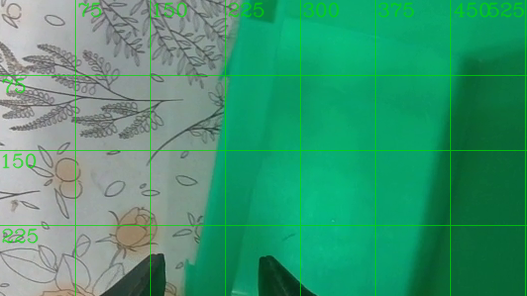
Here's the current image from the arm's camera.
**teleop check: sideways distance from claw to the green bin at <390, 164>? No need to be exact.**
It comes to 0.08 m to the right.

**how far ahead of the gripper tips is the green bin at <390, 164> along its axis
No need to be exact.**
Estimated 0.05 m.

